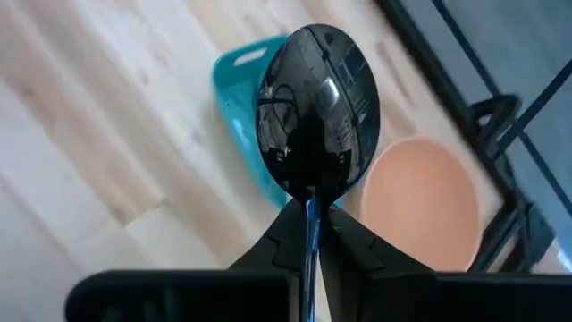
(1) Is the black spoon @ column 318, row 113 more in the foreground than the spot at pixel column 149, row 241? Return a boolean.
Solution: true
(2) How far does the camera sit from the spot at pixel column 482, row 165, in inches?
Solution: 16.5 inches
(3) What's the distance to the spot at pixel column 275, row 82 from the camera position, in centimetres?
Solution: 8.8 centimetres
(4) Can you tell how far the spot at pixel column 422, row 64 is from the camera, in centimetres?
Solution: 40.0 centimetres
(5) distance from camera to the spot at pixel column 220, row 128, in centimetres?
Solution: 29.9 centimetres
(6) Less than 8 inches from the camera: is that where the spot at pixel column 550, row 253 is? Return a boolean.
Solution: false
